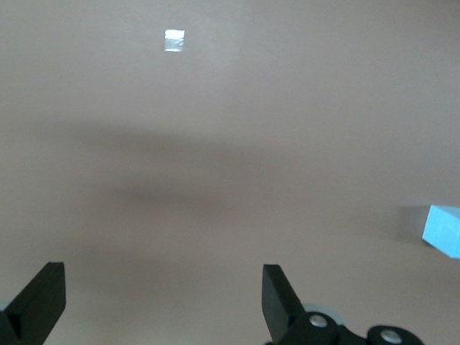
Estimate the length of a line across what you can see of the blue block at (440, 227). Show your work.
Physical size ~ 7.0 cm
Edges: (440, 206), (440, 251)
Apparent size = 251 - 206 = 45 px
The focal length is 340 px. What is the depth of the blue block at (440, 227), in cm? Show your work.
Depth = focal length * physical size / apparent size = 340 * 7.0 / 45 = 52.9 cm
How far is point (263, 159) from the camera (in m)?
0.524
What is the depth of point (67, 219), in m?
0.539
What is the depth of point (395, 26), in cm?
48.5
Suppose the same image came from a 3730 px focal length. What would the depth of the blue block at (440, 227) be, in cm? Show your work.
Depth = focal length * physical size / apparent size = 3730 * 7.0 / 45 = 580.2 cm
